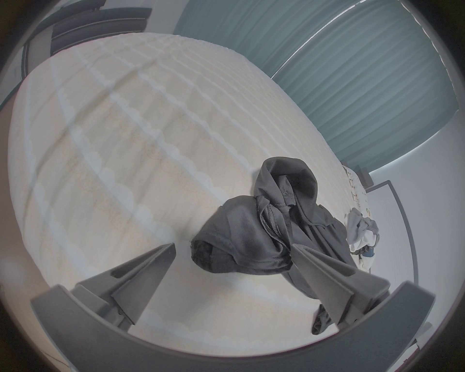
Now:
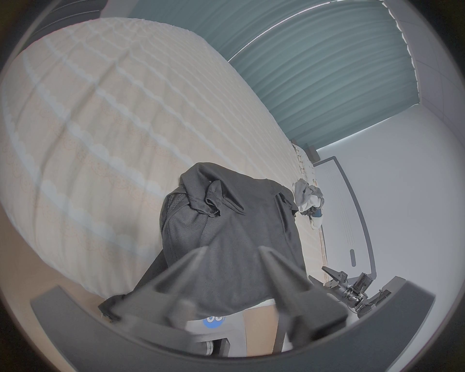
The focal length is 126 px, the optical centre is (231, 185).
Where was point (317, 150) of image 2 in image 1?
[369, 173]
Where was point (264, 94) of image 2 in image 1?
[311, 110]
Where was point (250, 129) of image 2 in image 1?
[297, 146]
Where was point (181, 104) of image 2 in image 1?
[209, 111]
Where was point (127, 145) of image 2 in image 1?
[125, 155]
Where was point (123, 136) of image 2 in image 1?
[125, 143]
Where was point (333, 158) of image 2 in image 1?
[388, 183]
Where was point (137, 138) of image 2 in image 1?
[141, 147]
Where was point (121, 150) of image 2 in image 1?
[117, 160]
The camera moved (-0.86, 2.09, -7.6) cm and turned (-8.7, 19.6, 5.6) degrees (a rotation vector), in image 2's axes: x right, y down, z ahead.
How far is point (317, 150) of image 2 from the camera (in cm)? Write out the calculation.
Same point in image 1: (369, 173)
Lens distortion: too large to triangulate
Depth ≈ 168.1 cm
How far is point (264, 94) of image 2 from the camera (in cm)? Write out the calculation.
Same point in image 1: (311, 110)
Lens distortion: too large to triangulate
Depth ≈ 129.6 cm
